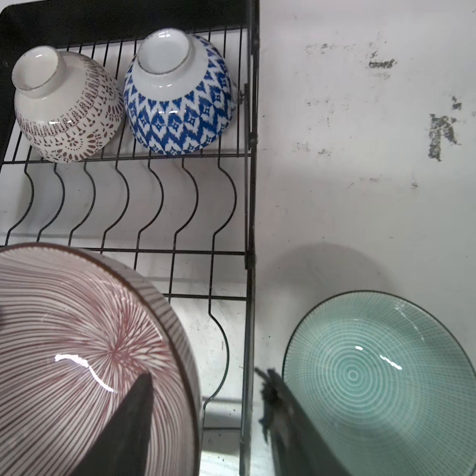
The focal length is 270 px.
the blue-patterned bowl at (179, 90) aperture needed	4 in.
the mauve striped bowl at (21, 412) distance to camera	5 in.
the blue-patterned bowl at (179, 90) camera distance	9 in.
